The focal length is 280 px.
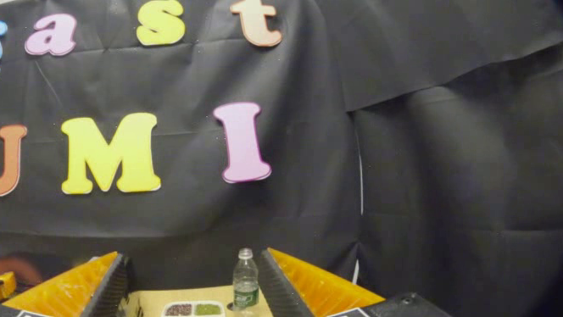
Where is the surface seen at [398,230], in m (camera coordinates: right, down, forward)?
(0.424, 0.268, 0.861)

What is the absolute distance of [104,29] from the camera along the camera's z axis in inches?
30.98

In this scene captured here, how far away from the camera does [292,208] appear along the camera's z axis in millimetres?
984

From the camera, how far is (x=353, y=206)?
1.047 meters

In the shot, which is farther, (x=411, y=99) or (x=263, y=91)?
(x=263, y=91)

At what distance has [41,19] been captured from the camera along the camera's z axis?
2.195 feet

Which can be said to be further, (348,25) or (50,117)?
(348,25)

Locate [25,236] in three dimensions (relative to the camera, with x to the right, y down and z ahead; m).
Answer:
(-0.806, 0.326, 0.574)

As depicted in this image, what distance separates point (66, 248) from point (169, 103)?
27.01 inches

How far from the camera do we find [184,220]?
0.845 metres

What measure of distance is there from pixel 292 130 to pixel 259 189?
268 millimetres

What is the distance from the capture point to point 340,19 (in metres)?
0.990

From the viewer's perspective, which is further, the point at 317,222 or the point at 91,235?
the point at 317,222

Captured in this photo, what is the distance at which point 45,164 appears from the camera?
66.9cm

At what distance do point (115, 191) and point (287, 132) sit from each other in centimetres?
65.1

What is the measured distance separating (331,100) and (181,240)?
803 mm

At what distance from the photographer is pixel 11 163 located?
23.42 inches

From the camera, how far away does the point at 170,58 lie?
0.879 m

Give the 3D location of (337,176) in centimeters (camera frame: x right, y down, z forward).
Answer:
(21.9, 7.7, 103.1)

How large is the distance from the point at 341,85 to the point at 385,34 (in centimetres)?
32.6

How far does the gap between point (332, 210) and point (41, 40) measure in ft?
4.544
